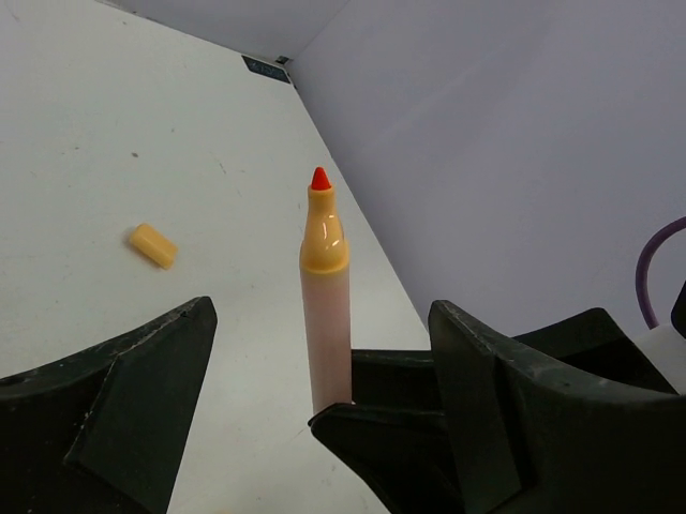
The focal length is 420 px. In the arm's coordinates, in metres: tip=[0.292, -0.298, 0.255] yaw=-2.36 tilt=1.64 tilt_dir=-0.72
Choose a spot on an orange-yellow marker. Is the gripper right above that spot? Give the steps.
Orange-yellow marker: pixel (325, 252)
Going straight down, the gripper lands at: (63, 466)
Error right in the picture ≈ -0.026 m (measured parallel to the ground, though from here the point appears right of the landing spot)
Error up in the picture ≈ -0.012 m (measured parallel to the ground, though from here the point appears above the landing spot)
Picture right, in the arm's axes = (cos(yaw), sin(yaw)) = (cos(-2.36), sin(-2.36)) = (-0.710, -0.704)
Picture up, in the arm's axes = (-sin(yaw), cos(yaw)) = (0.704, -0.710)
Move = error right · picture right + error up · picture up = -0.026 · (-0.710, -0.704) + (-0.012) · (0.704, -0.710) = (0.010, 0.027) m
Goal = tip + move = (0.292, -0.298) + (0.010, 0.027) = (0.302, -0.271) m
Length of the move = √(0.010² + 0.027²) = 0.029 m
Lined up (within 0.02 m)? 0.029 ≥ 0.02, so no
